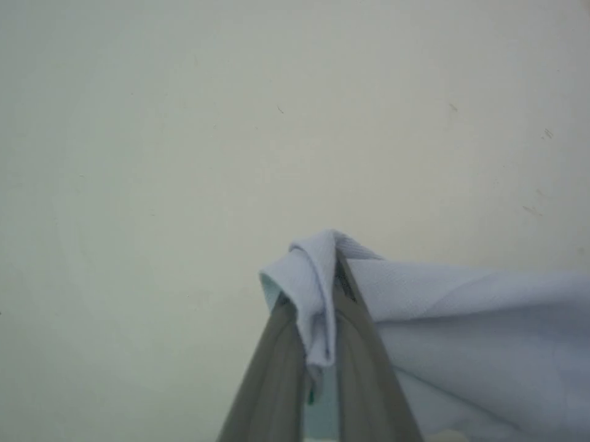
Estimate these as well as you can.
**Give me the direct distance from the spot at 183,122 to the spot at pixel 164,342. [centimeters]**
32.5 centimetres

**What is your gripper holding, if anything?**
A pale, bluish-white cloth.

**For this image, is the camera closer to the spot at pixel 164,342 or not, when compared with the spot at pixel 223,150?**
no

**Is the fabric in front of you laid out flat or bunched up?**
It is bunched up and creased, with one end folded over.

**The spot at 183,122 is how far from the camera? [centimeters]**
37.4 centimetres

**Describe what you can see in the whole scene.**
Two grey gripper fingers reach up from the bottom edge and pinch a pale, bluish-white cloth, which trails off to the right in loose folds. Behind it is a plain, off-white surface with a few small dark marks, mostly toward the upper right.

